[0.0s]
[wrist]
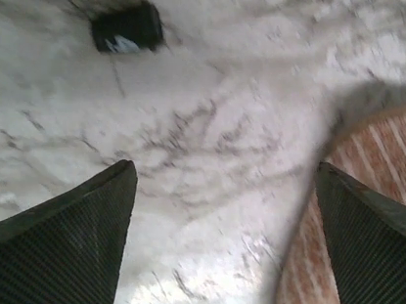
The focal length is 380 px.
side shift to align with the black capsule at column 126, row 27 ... left: 59 millimetres
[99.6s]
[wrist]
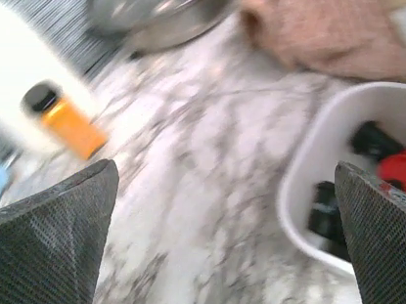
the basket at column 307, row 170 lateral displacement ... right: 72 millimetres
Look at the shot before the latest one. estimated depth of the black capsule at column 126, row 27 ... 244 millimetres
